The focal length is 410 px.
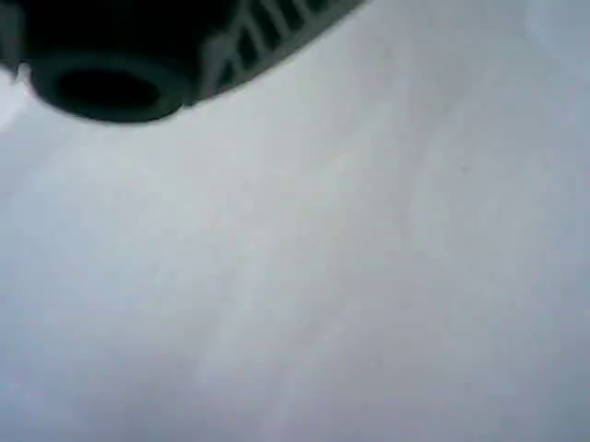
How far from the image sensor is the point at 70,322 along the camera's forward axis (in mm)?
236

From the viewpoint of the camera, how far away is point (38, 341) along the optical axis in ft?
0.787

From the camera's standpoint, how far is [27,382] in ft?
0.817

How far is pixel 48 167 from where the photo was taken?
0.207 metres

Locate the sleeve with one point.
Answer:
(106, 88)
